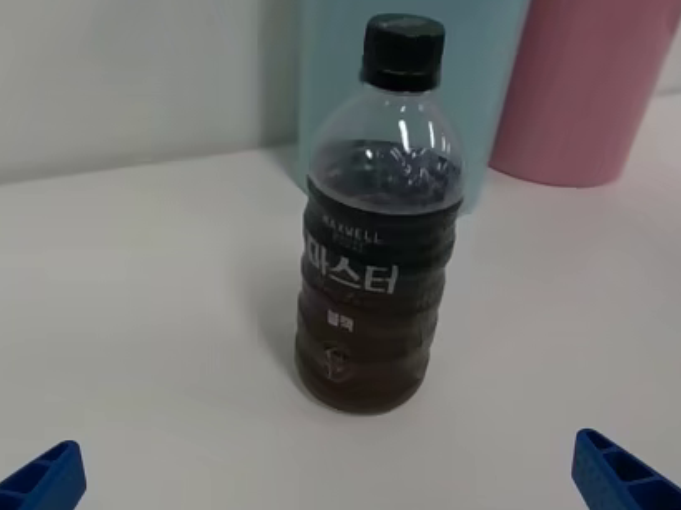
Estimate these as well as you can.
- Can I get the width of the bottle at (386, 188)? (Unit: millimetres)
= 61
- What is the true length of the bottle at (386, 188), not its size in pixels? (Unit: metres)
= 0.18
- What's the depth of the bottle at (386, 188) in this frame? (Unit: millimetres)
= 254
